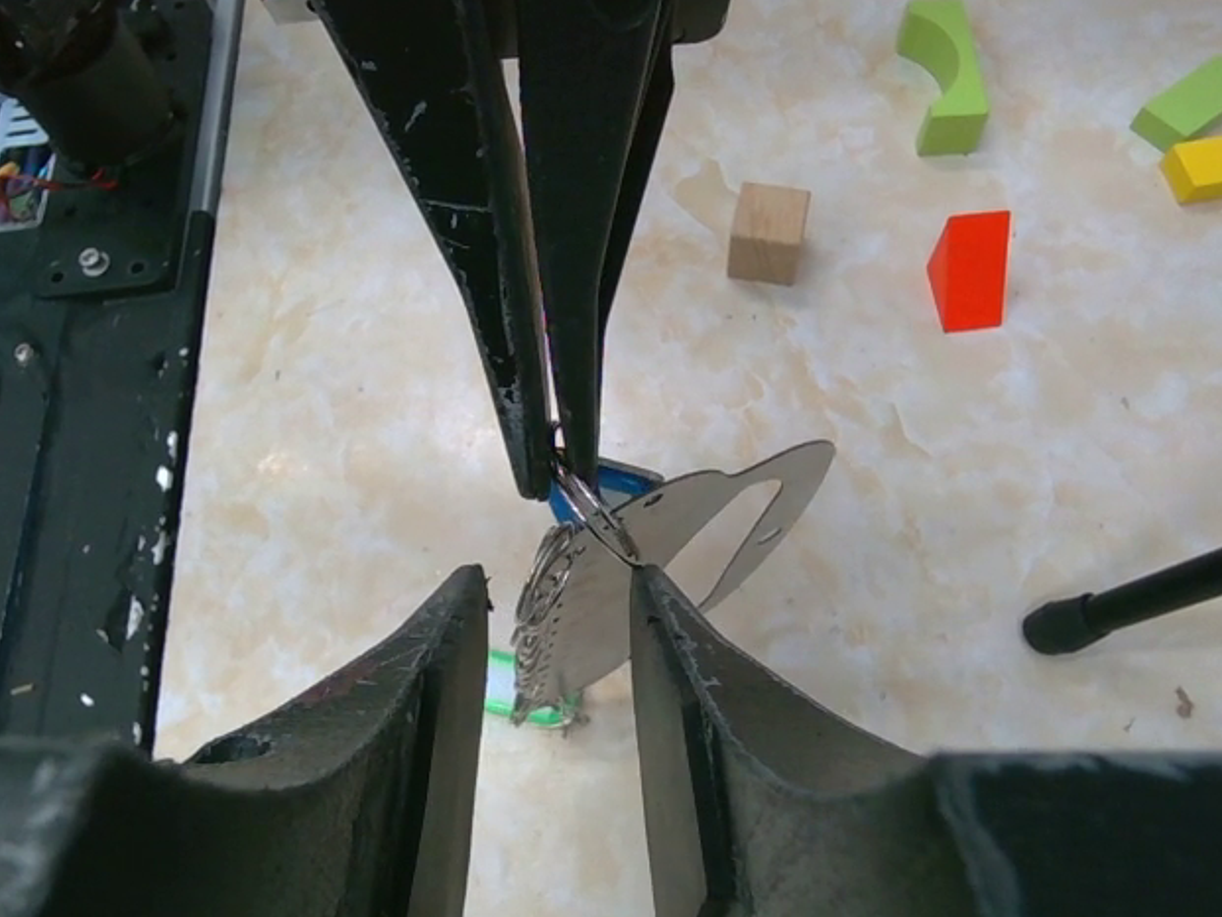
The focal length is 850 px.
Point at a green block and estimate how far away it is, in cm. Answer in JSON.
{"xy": [1217, 89], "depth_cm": 38.6}
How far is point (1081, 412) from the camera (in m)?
0.345
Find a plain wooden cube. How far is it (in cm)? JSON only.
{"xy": [770, 217], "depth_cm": 36.0}
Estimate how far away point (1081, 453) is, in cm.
33.9
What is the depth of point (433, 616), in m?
0.114
